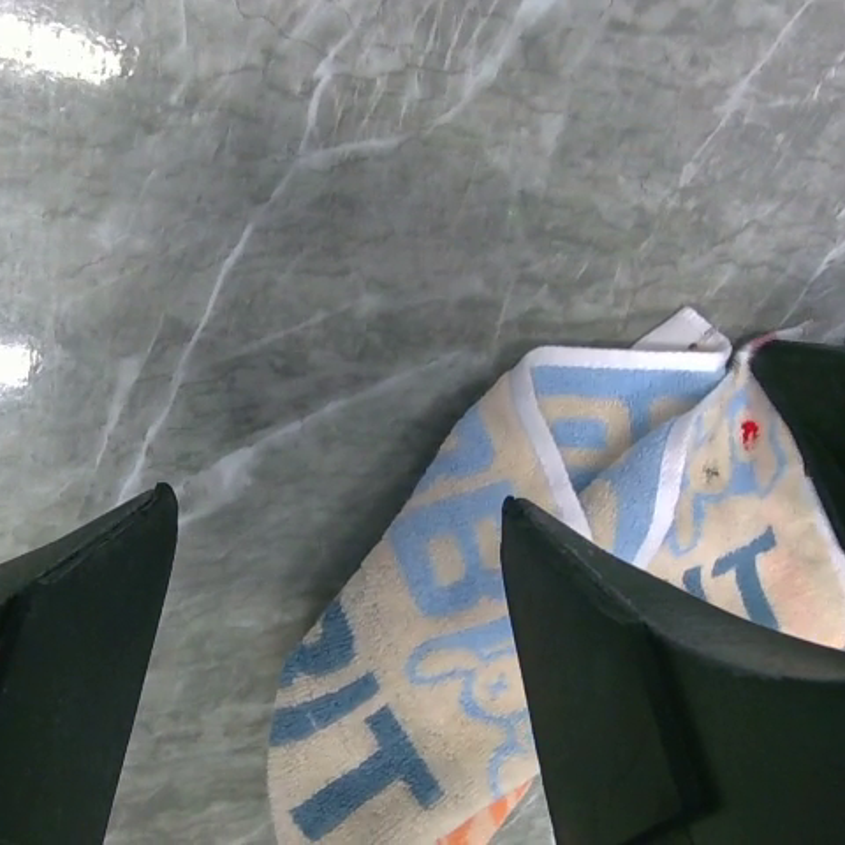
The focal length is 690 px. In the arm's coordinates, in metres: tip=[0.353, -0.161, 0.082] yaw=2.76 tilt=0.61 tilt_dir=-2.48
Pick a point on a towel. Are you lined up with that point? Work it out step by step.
Towel: at (398, 743)
Spot straight below the gripper: (270, 407)
Offset right in the picture ≈ 0.026 m
Offset up in the picture ≈ -0.097 m
Picture right, in the arm's axes = (cos(yaw), sin(yaw)) = (cos(2.76), sin(2.76)) = (-0.928, 0.372)
Picture up, in the arm's axes = (-sin(yaw), cos(yaw)) = (-0.372, -0.928)
Move = offset right × picture right + offset up × picture up = 0.026 × (-0.928, 0.372) + (-0.097) × (-0.372, -0.928) = (0.012, 0.100) m
Target = tip + move = (0.353, -0.161) + (0.012, 0.100) = (0.365, -0.061) m
Length of the move = √(0.012² + 0.100²) = 0.101 m
Lined up (within 0.02 m)? 0.101 ≥ 0.02, so no
